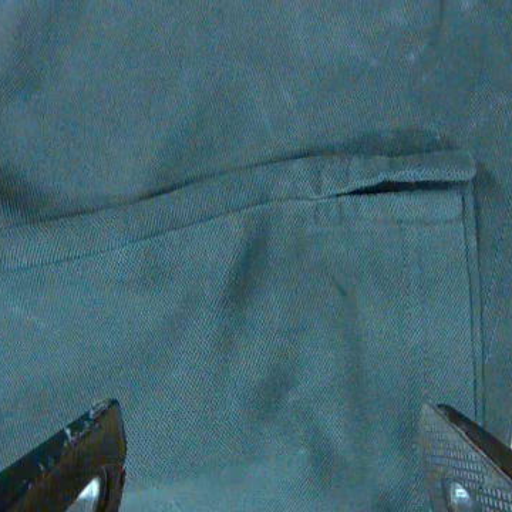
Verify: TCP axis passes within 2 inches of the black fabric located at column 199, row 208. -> yes
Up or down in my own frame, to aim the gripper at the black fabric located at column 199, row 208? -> up
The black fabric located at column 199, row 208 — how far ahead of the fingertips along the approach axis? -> 3 inches
